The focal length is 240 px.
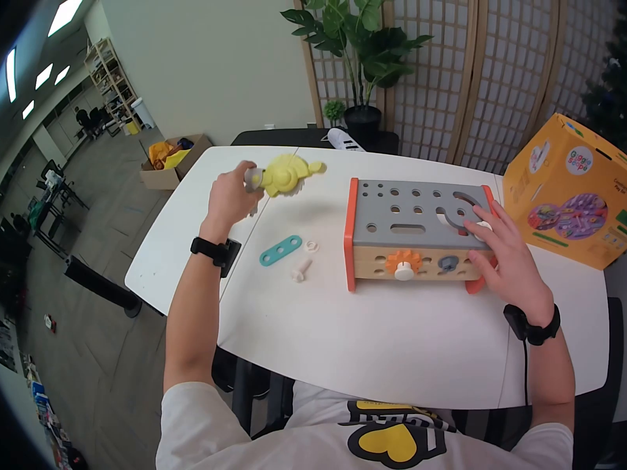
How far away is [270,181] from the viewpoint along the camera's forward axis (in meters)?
0.44

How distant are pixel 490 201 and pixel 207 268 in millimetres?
462

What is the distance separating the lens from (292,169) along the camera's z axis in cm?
42.1

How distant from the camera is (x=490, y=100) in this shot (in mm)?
800

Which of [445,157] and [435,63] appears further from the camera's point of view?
[445,157]

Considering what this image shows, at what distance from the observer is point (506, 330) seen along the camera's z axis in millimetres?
323

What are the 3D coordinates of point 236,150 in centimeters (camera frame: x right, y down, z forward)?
(-28.8, -30.8, 81.4)

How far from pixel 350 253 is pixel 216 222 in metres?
0.21

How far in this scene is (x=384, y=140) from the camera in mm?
1190

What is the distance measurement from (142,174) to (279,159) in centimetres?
189.4

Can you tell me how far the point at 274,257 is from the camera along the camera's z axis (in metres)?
0.52

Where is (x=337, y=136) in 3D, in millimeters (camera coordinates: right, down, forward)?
(98, -418, 955)

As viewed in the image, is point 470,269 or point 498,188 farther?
point 498,188

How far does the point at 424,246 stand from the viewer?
1.028 ft

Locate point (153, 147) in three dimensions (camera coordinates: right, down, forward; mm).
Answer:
(-1526, -803, 1798)

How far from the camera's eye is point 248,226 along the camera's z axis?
22.79 inches

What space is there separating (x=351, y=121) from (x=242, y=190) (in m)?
0.92

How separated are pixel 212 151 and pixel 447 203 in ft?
2.74

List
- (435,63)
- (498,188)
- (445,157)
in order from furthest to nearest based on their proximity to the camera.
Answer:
1. (445,157)
2. (435,63)
3. (498,188)

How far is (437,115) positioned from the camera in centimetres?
100.4

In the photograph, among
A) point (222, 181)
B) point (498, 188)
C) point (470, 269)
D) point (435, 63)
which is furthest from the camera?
point (435, 63)

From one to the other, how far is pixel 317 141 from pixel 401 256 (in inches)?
37.01

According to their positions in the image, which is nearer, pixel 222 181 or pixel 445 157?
pixel 222 181
